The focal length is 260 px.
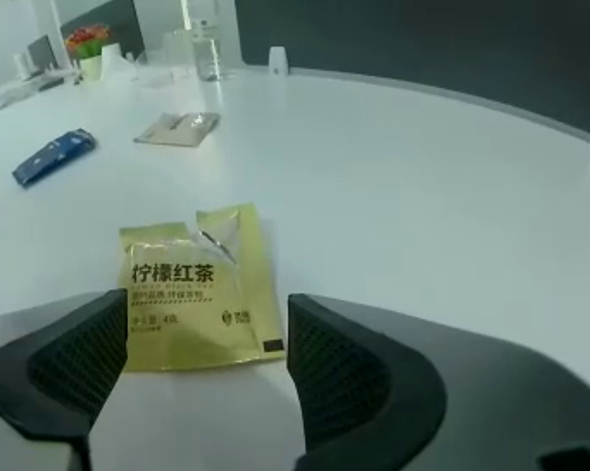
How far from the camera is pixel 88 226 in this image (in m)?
0.170

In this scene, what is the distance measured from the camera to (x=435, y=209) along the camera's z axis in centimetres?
20.9

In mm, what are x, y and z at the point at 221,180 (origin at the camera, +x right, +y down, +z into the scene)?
(-63, -48, 223)

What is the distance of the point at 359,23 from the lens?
35.4 cm

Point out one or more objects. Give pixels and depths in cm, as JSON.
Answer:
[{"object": "yellow packet", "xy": [197, 292], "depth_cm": 14.2}]

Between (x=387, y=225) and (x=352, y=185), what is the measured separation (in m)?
0.048

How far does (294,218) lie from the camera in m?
0.196

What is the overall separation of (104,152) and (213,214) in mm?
203

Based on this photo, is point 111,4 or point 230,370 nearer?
point 230,370

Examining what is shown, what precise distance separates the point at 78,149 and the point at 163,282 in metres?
0.254

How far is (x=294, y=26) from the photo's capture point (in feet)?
1.298

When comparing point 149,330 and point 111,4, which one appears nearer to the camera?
point 149,330

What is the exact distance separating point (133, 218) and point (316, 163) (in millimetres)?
171

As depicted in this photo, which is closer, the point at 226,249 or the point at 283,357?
the point at 283,357

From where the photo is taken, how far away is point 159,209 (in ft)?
0.630

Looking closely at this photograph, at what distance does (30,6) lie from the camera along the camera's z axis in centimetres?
83.0

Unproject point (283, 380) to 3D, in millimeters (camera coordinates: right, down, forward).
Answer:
(-2, 69, 125)

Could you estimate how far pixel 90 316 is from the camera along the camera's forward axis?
61mm
